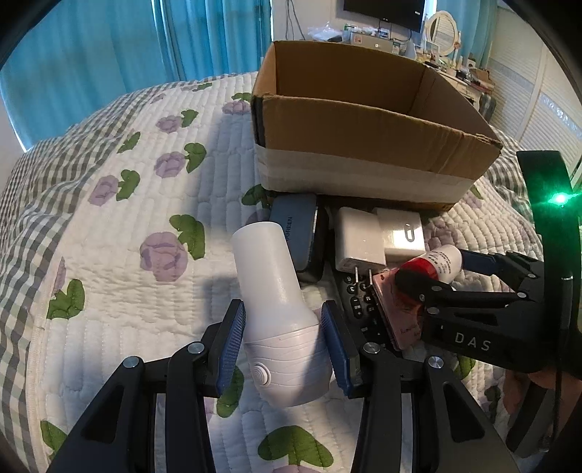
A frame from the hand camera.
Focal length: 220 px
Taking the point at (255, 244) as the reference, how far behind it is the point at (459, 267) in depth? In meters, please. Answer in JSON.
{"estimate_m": 0.039}
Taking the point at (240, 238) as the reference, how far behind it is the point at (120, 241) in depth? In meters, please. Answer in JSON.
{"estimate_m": 0.033}
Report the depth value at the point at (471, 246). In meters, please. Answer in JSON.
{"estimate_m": 0.176}
